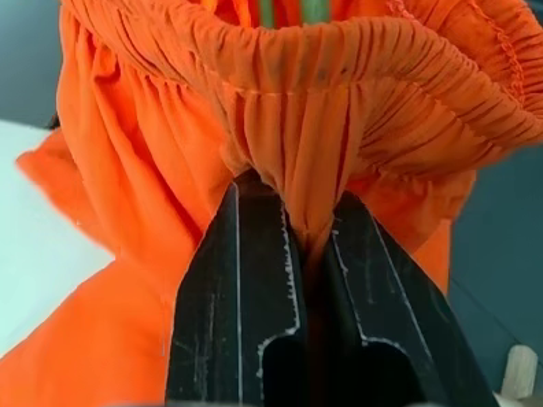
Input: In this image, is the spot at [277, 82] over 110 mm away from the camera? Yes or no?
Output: no
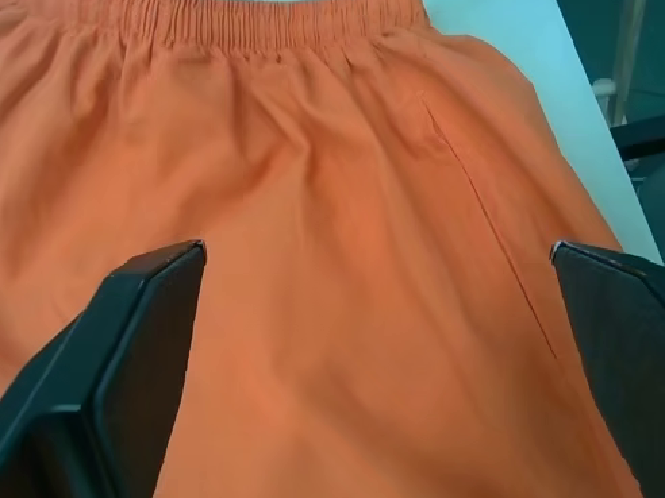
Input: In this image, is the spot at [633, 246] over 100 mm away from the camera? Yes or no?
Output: yes
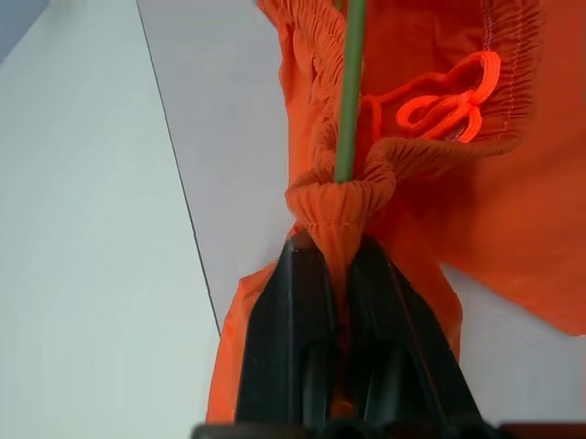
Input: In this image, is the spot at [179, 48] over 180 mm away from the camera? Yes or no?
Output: yes
